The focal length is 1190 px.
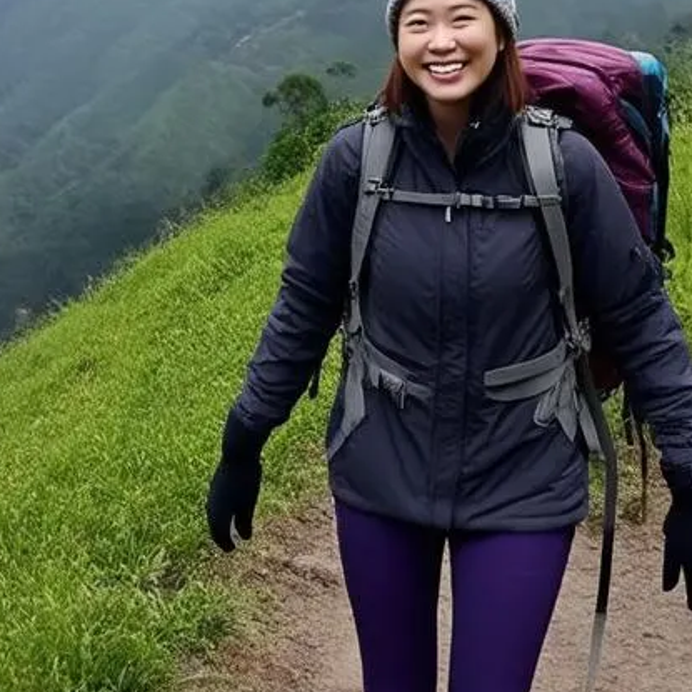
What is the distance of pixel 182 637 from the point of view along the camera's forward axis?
4.30 metres

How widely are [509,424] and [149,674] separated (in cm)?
208

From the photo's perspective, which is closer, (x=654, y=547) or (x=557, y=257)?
(x=557, y=257)

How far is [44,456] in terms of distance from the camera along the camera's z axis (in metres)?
7.88

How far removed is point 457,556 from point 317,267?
687 mm

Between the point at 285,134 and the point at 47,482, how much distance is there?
83.0 feet

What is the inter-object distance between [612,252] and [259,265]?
10132mm

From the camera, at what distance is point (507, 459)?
8.10 feet

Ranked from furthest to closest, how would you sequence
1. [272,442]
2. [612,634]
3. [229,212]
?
1. [229,212]
2. [272,442]
3. [612,634]

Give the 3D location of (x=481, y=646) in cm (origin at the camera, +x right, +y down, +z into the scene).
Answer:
(28, 61, 248)

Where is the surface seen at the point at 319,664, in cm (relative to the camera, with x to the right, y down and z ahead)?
(-9, 116, 445)

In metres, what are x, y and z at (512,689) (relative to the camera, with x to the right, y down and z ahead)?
(0.35, 0.71, 2.53)

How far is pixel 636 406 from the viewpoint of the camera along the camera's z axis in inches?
103

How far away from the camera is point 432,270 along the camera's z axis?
242 centimetres

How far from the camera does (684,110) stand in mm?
15627

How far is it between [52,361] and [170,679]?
9.93 metres

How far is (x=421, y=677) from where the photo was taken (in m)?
2.72

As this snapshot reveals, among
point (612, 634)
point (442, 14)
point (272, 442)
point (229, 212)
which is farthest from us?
point (229, 212)

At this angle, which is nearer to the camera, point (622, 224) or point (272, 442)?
point (622, 224)

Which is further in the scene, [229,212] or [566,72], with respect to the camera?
[229,212]

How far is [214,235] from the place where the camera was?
626 inches

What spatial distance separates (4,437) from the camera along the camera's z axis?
10.6 meters

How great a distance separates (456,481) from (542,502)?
0.18m
